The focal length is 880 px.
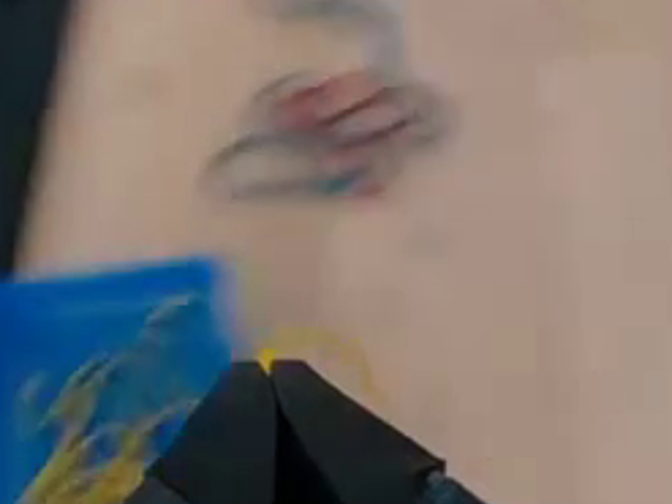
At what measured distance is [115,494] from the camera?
13.40 inches

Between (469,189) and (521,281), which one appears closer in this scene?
(521,281)

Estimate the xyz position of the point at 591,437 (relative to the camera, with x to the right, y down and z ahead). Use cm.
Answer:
(8.7, 6.4, 32.3)

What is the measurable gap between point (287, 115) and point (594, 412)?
19.1cm

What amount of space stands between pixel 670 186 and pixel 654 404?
87 mm

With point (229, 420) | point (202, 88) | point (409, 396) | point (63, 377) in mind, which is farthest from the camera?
point (202, 88)

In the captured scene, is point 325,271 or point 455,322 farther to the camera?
point 325,271

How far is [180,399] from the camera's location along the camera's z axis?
35.8 cm

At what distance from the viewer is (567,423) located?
32.6 cm

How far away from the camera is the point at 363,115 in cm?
41.1

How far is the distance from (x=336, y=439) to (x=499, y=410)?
0.26 m

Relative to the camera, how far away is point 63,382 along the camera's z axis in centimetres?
37.2

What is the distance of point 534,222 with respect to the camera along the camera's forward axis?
0.37 metres

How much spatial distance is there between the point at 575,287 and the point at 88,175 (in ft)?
0.78

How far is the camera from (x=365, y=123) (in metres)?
0.41

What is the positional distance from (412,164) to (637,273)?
0.333ft

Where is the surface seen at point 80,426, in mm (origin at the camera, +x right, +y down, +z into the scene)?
(-109, 74, 362)

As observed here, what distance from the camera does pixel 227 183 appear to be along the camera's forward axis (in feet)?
1.35

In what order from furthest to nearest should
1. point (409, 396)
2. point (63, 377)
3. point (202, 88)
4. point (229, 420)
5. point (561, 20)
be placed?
point (202, 88)
point (561, 20)
point (63, 377)
point (409, 396)
point (229, 420)

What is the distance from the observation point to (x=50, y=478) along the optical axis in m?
0.35

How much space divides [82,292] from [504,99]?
198mm

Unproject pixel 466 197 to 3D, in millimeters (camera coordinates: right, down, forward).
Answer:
(52, -22, 379)

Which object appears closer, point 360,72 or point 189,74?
point 360,72
